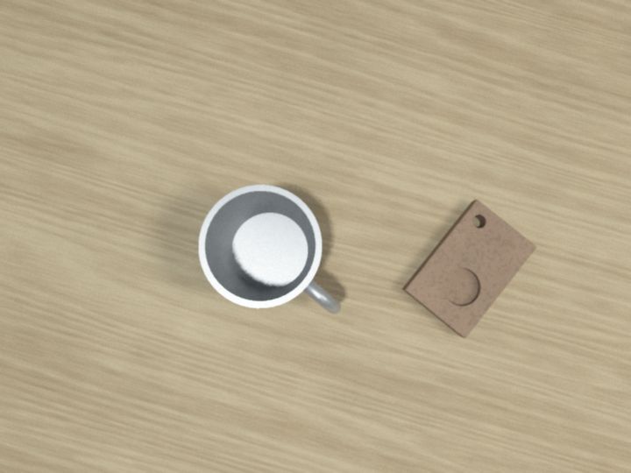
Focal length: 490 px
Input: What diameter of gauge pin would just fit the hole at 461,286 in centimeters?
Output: About 3.0 cm.
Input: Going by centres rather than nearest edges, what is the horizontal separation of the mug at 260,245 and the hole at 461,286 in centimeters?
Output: About 15.5 cm.
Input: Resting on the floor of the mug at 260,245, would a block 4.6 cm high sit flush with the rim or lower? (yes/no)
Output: Yes.
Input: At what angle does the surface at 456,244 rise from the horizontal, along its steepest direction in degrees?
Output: About 0 deg.
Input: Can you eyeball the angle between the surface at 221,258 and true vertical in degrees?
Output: About 5 deg.
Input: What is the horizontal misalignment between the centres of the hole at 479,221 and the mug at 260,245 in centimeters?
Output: About 16.9 cm.
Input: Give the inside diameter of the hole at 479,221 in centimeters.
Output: About 1.1 cm.
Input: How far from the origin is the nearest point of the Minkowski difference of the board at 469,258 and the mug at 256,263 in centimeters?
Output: About 5.8 cm.
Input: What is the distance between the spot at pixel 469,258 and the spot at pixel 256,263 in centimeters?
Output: About 17.0 cm.
